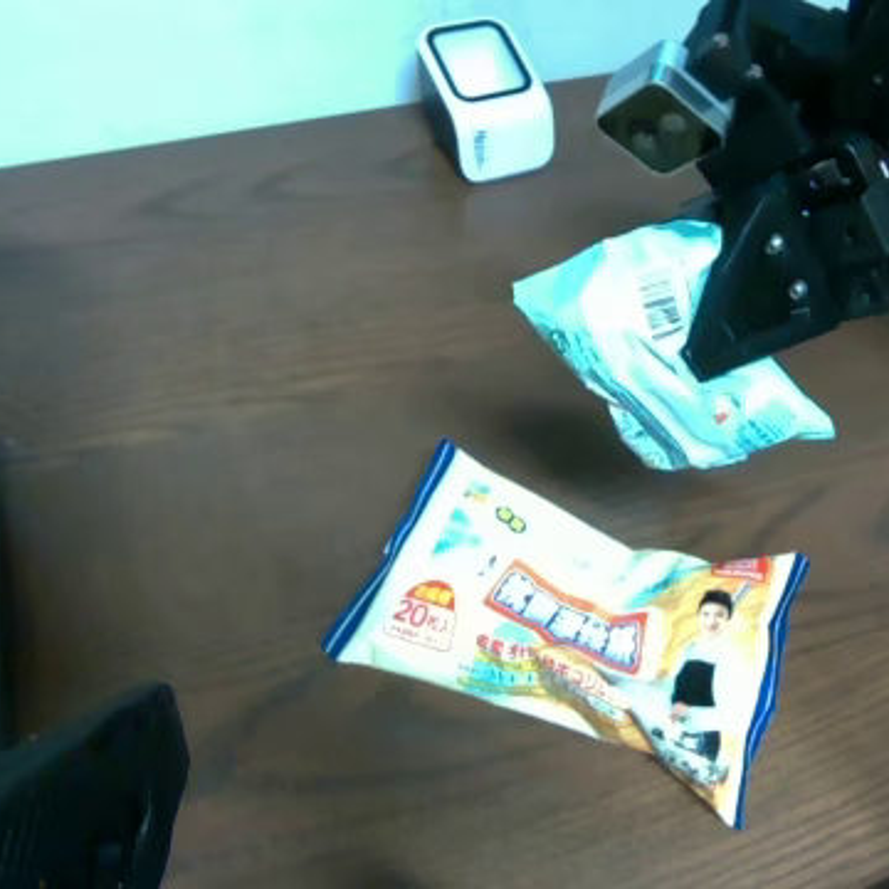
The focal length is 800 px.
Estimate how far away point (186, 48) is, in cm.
65.4
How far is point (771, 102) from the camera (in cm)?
31.5
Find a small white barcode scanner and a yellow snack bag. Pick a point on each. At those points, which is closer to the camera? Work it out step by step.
Small white barcode scanner: pixel (485, 97), depth ≈ 65.0 cm
Yellow snack bag: pixel (611, 638), depth ≈ 41.3 cm
Comparison: 41.3 < 65.0
Answer: yellow snack bag
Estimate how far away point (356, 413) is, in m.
0.515
